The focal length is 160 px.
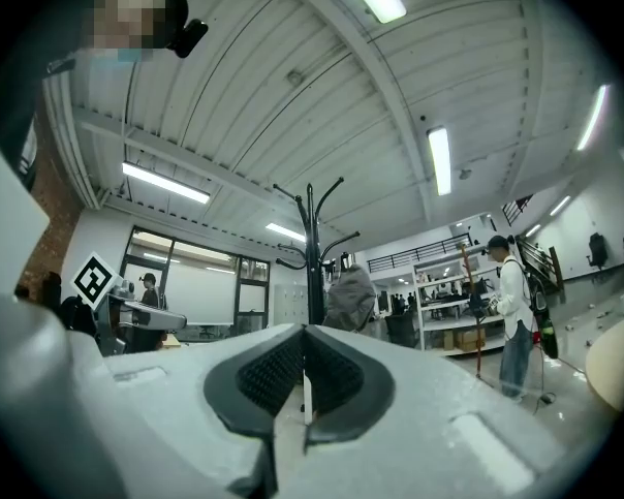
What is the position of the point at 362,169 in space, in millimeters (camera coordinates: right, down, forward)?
(680, -1071, 1917)

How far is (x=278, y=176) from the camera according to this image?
6.474 ft

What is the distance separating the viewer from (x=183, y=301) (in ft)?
8.67

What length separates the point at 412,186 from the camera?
2145 millimetres

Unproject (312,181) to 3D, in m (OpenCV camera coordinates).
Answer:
(0.011, -0.970, 2.105)

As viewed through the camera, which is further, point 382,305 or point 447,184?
point 382,305

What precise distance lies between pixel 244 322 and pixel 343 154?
13.678 ft

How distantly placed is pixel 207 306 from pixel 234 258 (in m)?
1.32

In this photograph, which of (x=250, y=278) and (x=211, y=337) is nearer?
(x=211, y=337)

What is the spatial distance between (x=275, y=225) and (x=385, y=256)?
6275 mm

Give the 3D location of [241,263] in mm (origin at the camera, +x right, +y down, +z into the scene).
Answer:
(-1832, 380, 3809)

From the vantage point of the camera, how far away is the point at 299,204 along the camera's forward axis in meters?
0.43

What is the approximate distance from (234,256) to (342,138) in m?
3.53

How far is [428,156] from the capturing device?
1.58 metres

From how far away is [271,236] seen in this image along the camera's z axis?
367.9cm

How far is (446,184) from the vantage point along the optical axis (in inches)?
61.13

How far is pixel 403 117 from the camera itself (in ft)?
3.43

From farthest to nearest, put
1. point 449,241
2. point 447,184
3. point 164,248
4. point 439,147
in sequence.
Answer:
1. point 449,241
2. point 164,248
3. point 447,184
4. point 439,147

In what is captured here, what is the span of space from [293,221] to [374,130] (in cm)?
214.9

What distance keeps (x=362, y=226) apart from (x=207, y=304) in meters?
3.92

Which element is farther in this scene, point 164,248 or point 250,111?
point 164,248

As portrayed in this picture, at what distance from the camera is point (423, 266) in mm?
2645

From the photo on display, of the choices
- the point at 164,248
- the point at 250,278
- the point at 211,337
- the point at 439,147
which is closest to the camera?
the point at 439,147
